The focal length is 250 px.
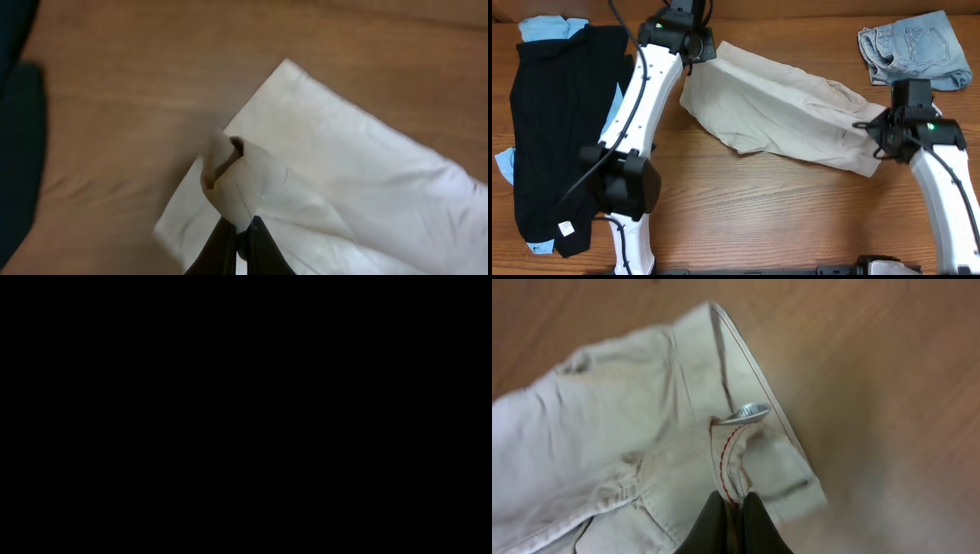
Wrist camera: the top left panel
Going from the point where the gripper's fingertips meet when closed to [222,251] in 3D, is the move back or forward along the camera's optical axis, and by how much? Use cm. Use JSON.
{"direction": "back", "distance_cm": 3.0}

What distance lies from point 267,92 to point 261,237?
250mm

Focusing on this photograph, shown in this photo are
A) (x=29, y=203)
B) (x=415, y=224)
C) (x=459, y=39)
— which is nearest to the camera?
(x=29, y=203)

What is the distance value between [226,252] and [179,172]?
0.23 meters

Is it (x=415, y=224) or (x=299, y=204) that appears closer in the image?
(x=299, y=204)

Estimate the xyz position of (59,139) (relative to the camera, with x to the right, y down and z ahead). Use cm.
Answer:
(-20.6, 0.2, 27.3)

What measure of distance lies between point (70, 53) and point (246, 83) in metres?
0.21

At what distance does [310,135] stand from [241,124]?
3.39 inches

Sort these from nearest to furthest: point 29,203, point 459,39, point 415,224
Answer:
point 29,203 < point 415,224 < point 459,39

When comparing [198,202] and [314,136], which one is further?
[314,136]

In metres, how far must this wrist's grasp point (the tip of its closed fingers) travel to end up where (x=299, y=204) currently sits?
0.20

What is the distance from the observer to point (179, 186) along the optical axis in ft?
0.93

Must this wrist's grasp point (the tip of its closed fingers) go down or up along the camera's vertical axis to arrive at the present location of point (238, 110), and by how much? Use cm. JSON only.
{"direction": "up", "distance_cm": 6.7}

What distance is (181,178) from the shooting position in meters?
0.28

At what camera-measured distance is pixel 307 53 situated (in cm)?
31.8

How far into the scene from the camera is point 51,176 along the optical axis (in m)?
0.27

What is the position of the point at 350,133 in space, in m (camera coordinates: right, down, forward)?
(0.134, -0.006, 0.313)

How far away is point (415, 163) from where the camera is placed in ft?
1.04

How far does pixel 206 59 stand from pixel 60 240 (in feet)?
0.85

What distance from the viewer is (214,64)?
30.3cm

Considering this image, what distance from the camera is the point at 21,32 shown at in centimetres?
27.4

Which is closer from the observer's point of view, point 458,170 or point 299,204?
point 299,204

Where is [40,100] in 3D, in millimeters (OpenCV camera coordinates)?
(-225, -41, 269)

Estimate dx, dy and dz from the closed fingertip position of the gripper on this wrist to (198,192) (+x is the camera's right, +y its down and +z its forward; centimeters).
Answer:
(-5.3, 2.8, 18.8)

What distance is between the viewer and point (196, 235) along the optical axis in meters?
0.28

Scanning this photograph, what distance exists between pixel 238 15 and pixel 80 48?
19.3 cm

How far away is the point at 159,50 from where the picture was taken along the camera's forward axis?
297 millimetres
